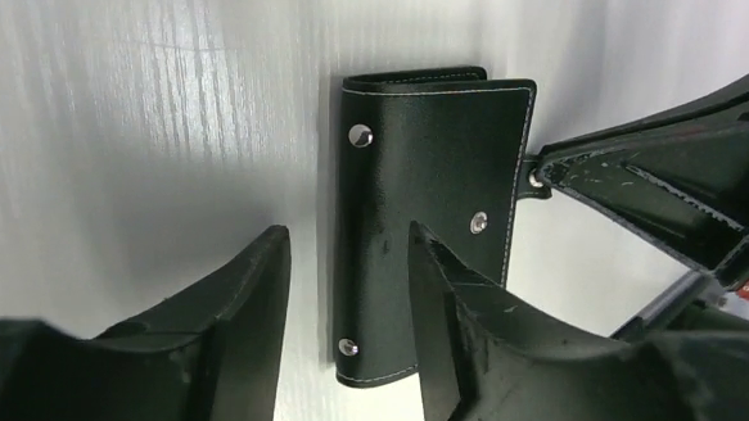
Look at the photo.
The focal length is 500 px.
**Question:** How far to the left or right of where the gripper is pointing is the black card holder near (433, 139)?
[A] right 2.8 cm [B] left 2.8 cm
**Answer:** [A]

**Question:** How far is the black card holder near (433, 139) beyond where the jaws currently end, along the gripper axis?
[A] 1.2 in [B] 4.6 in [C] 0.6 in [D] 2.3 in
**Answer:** [A]

